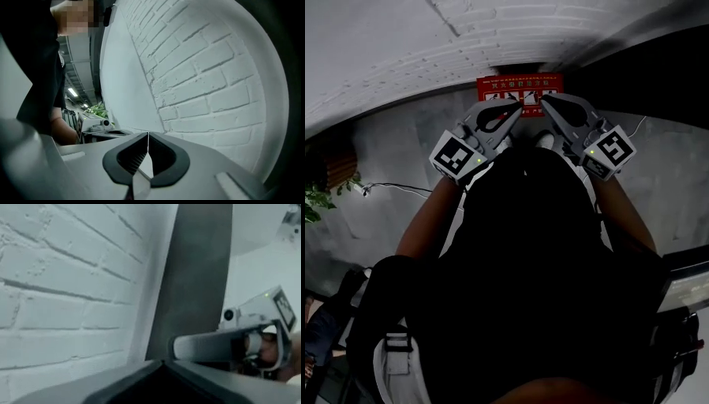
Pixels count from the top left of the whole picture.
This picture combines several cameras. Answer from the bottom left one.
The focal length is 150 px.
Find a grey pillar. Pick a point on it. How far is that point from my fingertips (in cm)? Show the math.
Where the fingertips would meet: at (163, 358), depth ≈ 11.0 cm
Grey pillar: at (195, 234), depth ≈ 50.0 cm
Ahead = object depth - fingertip depth = 50.0 - 11.0 = 39.0 cm
Right of the fingertips ≈ 14.0 cm
Down from the fingertips ≈ -24.7 cm
Distance = sqrt(ahead^2 + right^2 + down^2) = sqrt(39.0^2 + 14.0^2 + (-24.7)^2) = 48.2 cm
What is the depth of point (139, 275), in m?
0.426
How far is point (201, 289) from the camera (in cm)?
45.3
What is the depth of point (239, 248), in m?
3.274
